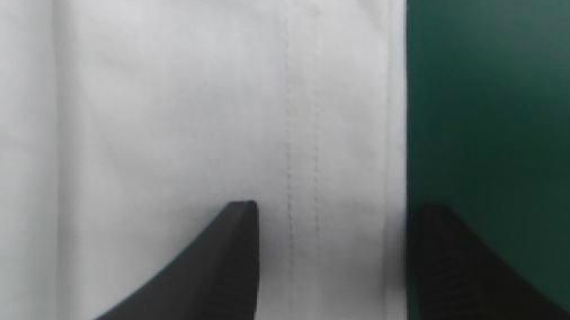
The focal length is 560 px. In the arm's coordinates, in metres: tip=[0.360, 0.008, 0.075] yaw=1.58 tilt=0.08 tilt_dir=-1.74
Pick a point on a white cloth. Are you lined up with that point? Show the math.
White cloth: pixel (189, 12)
Going straight down, the gripper lands at: (339, 237)
Gap right in the image ≈ -0.031 m
Gap up in the image ≈ 0.049 m
Image right, in the arm's axes = (cos(yaw), sin(yaw)) = (cos(1.58), sin(1.58)) = (-0.009, 1.000)
Image up, in the arm's axes = (-sin(yaw), cos(yaw)) = (-1.000, -0.009)
Move = gap right × image right + gap up × image up = -0.031 × (-0.009, 1.000) + 0.049 × (-1.000, -0.009) = (-0.049, -0.031) m
Target = tip + move = (0.360, 0.008) + (-0.049, -0.031) = (0.311, -0.023) m
Length of the move = √((-0.049)² + (-0.031)²) = 0.058 m
Lined up (within 0.02 m)? 0.058 ≥ 0.02, so no
